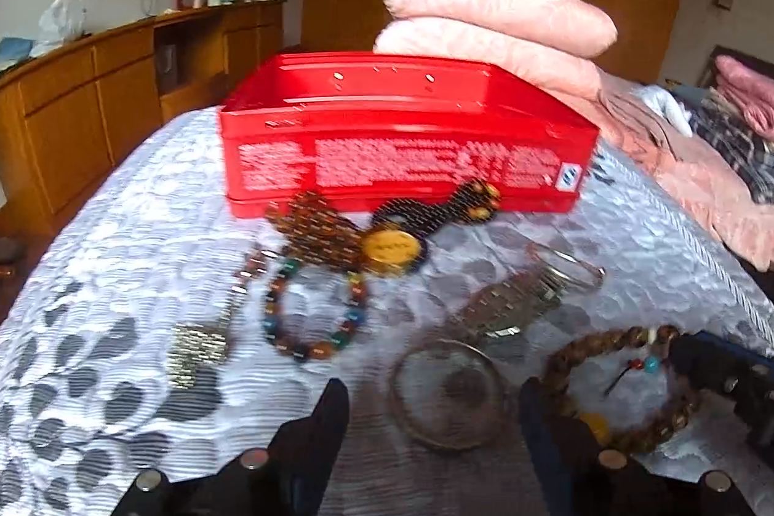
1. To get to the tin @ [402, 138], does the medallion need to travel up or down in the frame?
up
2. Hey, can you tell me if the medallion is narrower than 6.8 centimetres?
yes
